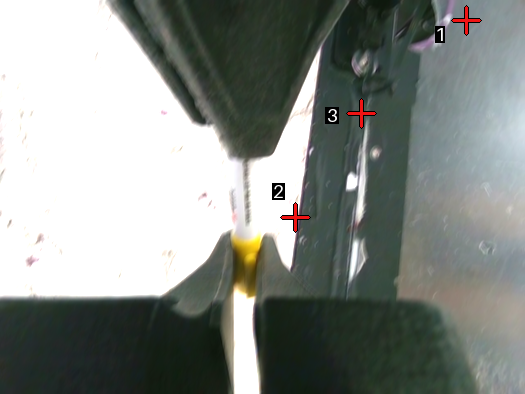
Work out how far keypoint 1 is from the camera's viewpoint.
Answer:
~41.1 cm
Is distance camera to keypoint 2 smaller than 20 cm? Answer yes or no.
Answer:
no
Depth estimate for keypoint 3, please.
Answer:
~34.4 cm
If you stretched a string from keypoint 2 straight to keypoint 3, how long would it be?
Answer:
~13.8 cm
